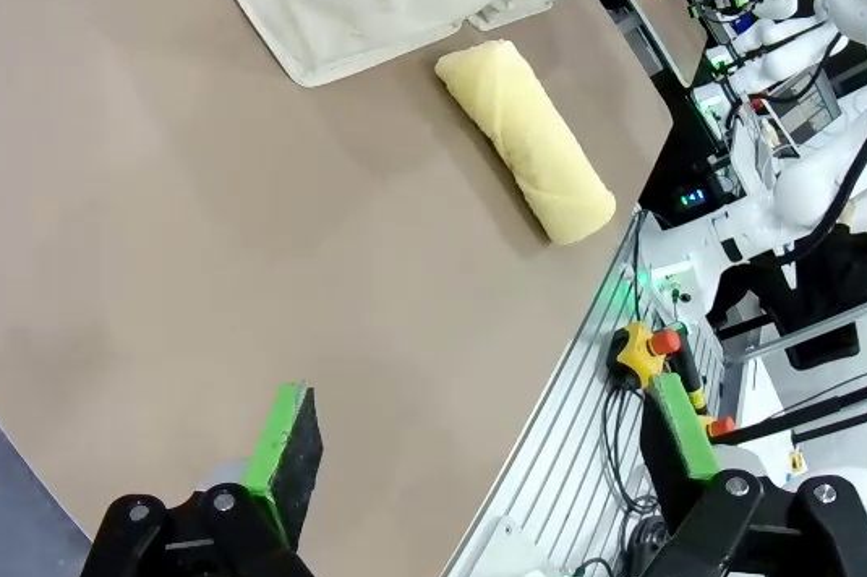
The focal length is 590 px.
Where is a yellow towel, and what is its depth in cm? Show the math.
Location: (525, 138)
Edge pixels: (469, 49), (594, 233)
Size in the image = √((594 − 469)² + (233 − 49)²) = 222 px
Physical size ≈ 21.4 cm
Depth = focal length × physical size ÷ size in the image = 590 × 21.4 ÷ 222 = 56.9 cm
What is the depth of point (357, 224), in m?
0.422
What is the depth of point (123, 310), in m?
0.272
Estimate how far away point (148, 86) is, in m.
0.330
